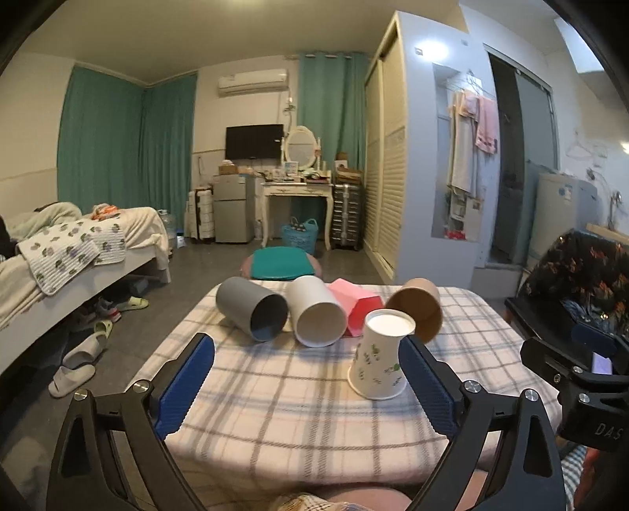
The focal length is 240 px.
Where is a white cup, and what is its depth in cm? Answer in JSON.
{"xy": [376, 377], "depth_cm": 22.0}
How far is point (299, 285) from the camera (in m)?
0.353
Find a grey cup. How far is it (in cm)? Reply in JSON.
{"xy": [263, 315], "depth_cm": 36.6}
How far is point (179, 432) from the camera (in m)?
0.169
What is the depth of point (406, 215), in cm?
133.1
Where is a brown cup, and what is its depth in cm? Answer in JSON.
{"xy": [420, 307], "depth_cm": 36.3}
